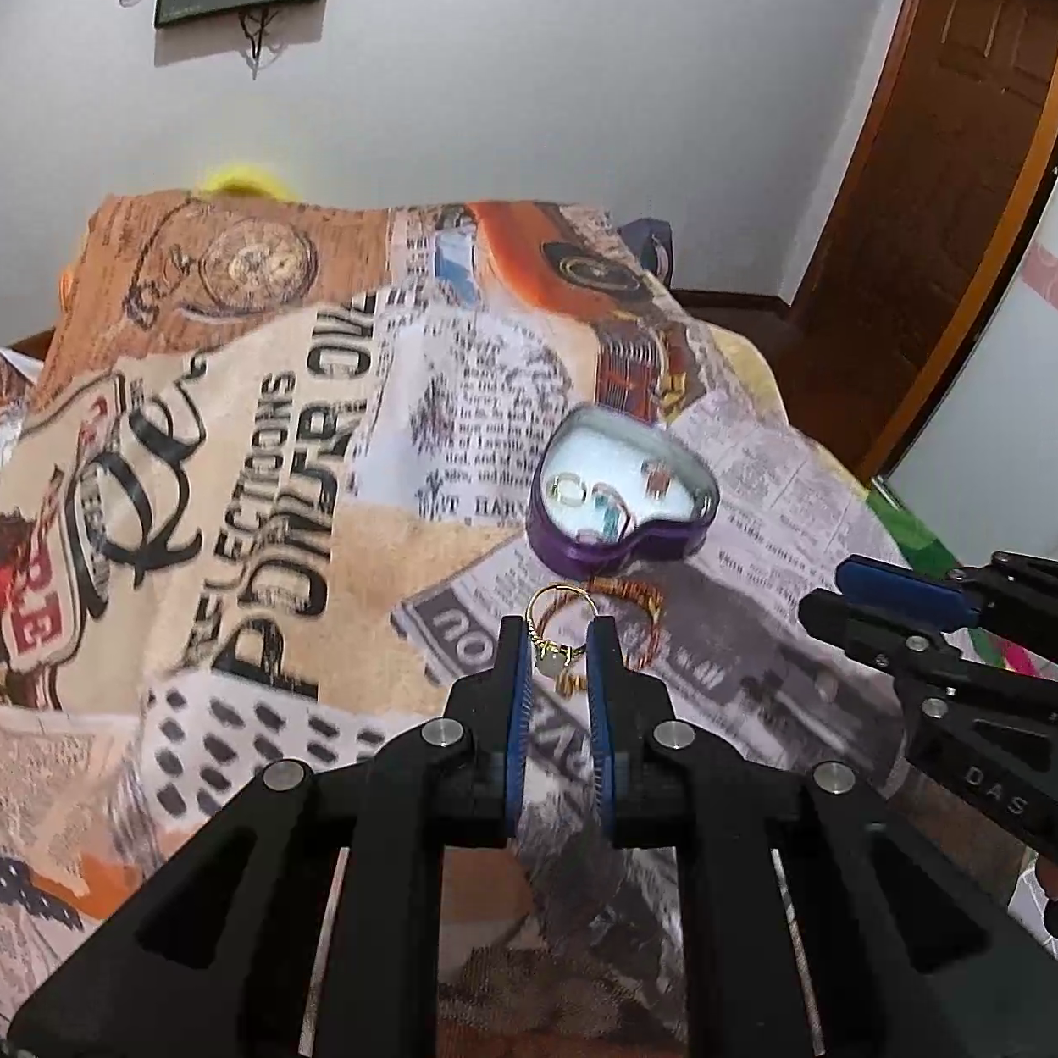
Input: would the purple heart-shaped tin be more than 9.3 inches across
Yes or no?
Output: no
